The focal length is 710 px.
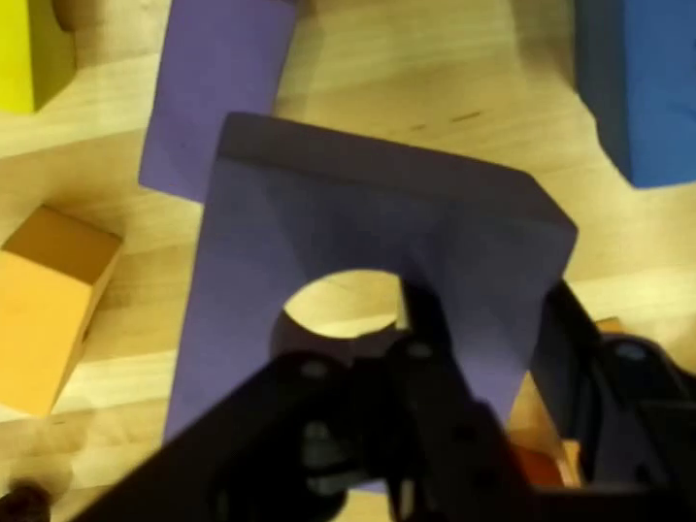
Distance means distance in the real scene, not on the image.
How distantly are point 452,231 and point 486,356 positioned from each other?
0.102 feet

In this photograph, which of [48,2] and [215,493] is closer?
[215,493]

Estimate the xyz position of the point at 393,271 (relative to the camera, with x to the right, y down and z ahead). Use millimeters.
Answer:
(9, 2, 148)

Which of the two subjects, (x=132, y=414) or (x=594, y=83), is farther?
(x=132, y=414)

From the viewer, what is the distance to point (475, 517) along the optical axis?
8.0 cm

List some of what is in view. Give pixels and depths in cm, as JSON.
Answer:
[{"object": "holed purple block", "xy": [248, 270], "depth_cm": 14.7}]

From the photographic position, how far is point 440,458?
0.299 ft

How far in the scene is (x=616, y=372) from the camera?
0.122 meters

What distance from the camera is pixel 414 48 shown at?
253 millimetres

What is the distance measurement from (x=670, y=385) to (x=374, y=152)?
7.8cm

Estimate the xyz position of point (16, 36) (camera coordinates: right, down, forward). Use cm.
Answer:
(-10.2, -7.0, 21.9)

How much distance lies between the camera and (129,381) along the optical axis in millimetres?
343

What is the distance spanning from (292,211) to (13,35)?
0.441ft

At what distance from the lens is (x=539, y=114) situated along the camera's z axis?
264 millimetres

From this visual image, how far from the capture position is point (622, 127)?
0.194 metres

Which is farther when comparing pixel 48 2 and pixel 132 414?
pixel 132 414

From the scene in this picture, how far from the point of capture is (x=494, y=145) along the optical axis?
0.271 metres

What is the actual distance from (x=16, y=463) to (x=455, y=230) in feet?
1.066
